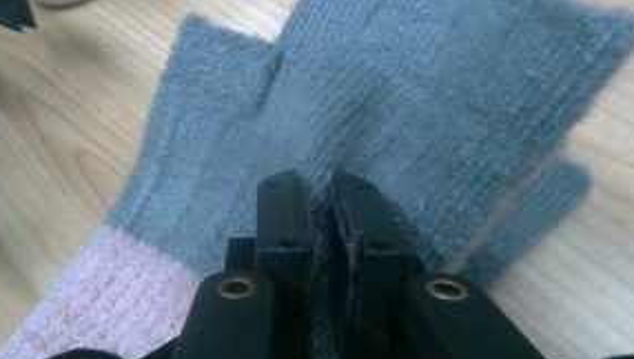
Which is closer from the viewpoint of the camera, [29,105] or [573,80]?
[573,80]

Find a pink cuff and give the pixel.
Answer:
(107, 300)

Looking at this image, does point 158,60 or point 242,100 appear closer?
point 242,100

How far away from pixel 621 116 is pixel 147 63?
0.613 feet

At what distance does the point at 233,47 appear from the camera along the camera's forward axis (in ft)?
0.385

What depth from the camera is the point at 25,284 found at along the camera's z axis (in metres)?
0.167

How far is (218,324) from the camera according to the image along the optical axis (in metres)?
0.060

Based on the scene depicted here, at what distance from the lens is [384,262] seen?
0.074m

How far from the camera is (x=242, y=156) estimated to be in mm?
109

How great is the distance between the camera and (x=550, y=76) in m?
0.097

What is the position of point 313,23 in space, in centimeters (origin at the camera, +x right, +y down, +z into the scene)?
(-0.1, -3.7, 11.7)

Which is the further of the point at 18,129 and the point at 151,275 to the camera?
the point at 18,129

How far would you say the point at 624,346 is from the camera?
15.0 cm

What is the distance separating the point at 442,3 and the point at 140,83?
0.142 meters

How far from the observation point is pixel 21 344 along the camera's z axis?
0.443 feet

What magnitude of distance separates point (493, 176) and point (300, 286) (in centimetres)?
4.6

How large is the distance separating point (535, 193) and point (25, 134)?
0.200m

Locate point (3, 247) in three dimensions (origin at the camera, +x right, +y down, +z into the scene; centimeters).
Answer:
(-12.2, 2.6, 17.5)
